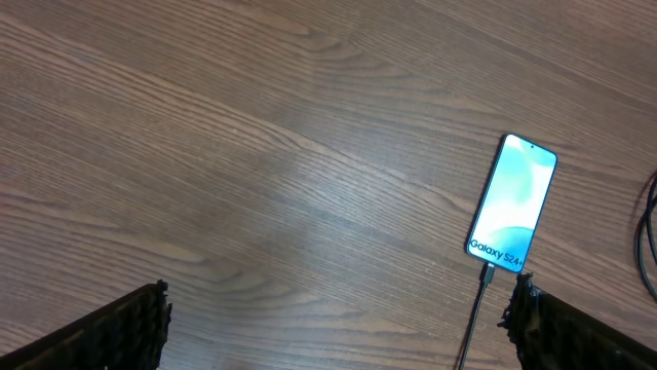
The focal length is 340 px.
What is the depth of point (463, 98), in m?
0.410
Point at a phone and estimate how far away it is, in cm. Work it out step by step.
Pixel: (511, 204)
Edge pixels: (492, 262), (533, 143)
Apparent size = √((533 - 492)² + (262 - 143)²) = 126 px
True size ≈ 15.6 cm
Depth = focal length × true size / apparent size = 340 × 15.6 / 126 = 42.1 cm
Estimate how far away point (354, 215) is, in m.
0.380
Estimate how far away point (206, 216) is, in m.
0.358
